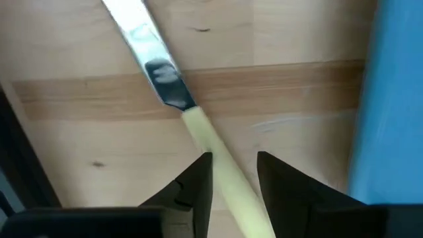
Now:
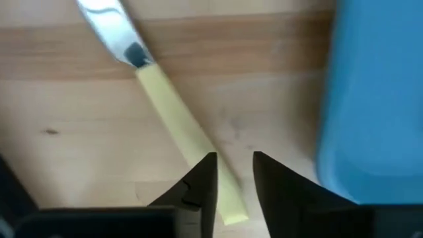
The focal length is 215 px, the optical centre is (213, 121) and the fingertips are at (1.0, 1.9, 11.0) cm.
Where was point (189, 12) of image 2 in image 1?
[230, 62]
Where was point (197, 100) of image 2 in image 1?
[233, 137]
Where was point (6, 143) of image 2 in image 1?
[55, 175]
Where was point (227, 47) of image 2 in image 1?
[262, 91]
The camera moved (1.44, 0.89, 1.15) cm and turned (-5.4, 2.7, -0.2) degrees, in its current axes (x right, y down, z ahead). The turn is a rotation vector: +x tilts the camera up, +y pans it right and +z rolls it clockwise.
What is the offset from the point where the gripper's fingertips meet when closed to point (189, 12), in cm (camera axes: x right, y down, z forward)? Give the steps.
Match in image 1: (230, 62)
Lens distortion: small
With the camera's turn undone = (230, 62) rotated by (5.4, -2.7, 0.2) degrees = (220, 40)
Shift in x = 220 - 189 = 31 px
Pixels from centre = 220 - 213 = 7 px
Depth = (focal length * move right - pixels from centre * move ahead) / shift = (215 * 1.44 - 7 * 1.15) / 31 = (309.6 - 8.05) / 31 = 301.55 / 31 = 9.7 cm
Right of the camera = (x - centre x) * depth / focal length = (189 - 213) * 9.7 / 215 = -1.1 cm
Down from the camera = (y - centre y) * depth / focal length = (12 - 121) * 9.7 / 215 = -4.9 cm
From the fingertips = (right, down, depth) - fingertips = (-1.1, -4.9, 9.7) - (1.0, 1.9, 11.0) = (-2.1, -6.8, -1.3) cm
Is that point where the fingertips would close? no
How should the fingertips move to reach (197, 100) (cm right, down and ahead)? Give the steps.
Match in image 1: (233, 137)
Lens distortion: small
With the camera's turn undone = (233, 137) rotated by (5.4, -2.7, 0.2) degrees = (223, 117)
Shift in x = 223 - 197 = 26 px
Pixels from centre = 223 - 213 = 10 px
Depth = (focal length * move right - pixels from centre * move ahead) / shift = (215 * 1.44 - 10 * 1.15) / 26 = (309.6 - 11.5) / 26 = 298.1 / 26 = 11.5 cm
Right of the camera = (x - centre x) * depth / focal length = (197 - 213) * 11.5 / 215 = -0.9 cm
Down from the camera = (y - centre y) * depth / focal length = (100 - 121) * 11.5 / 215 = -1.1 cm
From the fingertips = (right, down, depth) - fingertips = (-0.9, -1.1, 11.5) - (1.0, 1.9, 11.0) = (-1.9, -3.0, 0.5) cm
Is that point where the fingertips would close? no
